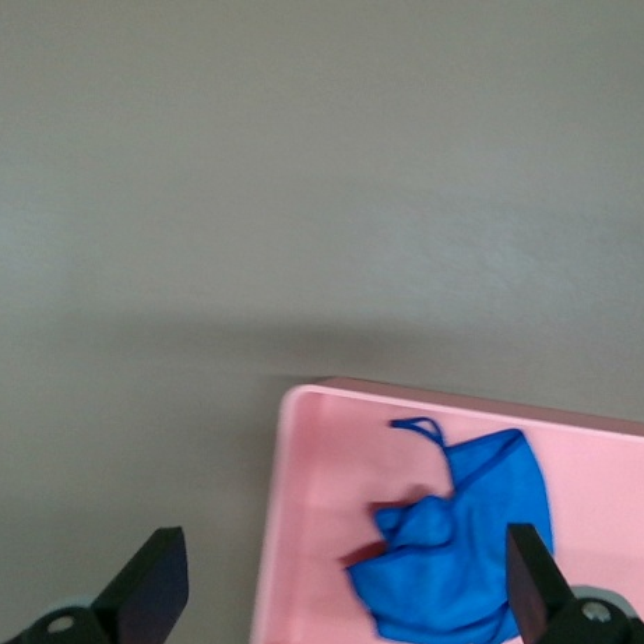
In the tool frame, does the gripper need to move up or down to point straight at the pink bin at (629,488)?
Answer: For pointing at the pink bin at (629,488), the required vertical shift in the tool frame is down.
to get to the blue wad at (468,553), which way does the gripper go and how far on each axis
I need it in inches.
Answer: About 3.0 inches to the right, 4.8 inches down and 8.3 inches forward.
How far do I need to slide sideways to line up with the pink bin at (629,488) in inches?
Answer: Roughly 8.1 inches to the right.
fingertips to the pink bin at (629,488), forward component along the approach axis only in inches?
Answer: 9.5 inches forward.
